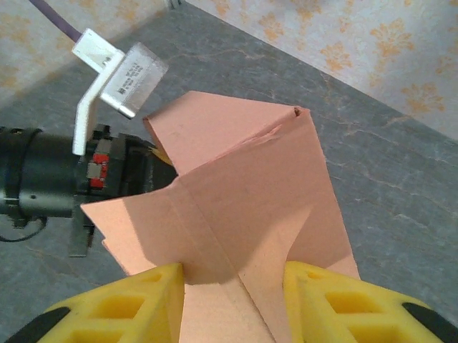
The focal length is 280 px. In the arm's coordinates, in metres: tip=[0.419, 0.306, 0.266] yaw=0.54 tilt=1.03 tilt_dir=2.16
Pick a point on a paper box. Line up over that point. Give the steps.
Paper box: pixel (250, 204)
Where the gripper would land: (233, 274)
Gap right in the picture ≈ 0.007 m
Gap up in the picture ≈ 0.016 m
Picture right, in the arm's axes = (cos(yaw), sin(yaw)) = (cos(0.54), sin(0.54)) = (0.858, 0.514)
Picture up, in the arm's axes = (-sin(yaw), cos(yaw)) = (-0.514, 0.858)
Move = gap right × picture right + gap up × picture up = 0.007 × (0.858, 0.514) + 0.016 × (-0.514, 0.858) = (-0.002, 0.017) m
New position = tip + move = (0.419, 0.306) + (-0.002, 0.017) = (0.417, 0.323) m
Distance to move = √((-0.002)² + 0.017²) = 0.017 m
Lined up before the move (within 0.02 m)? 0.017 < 0.02, so yes
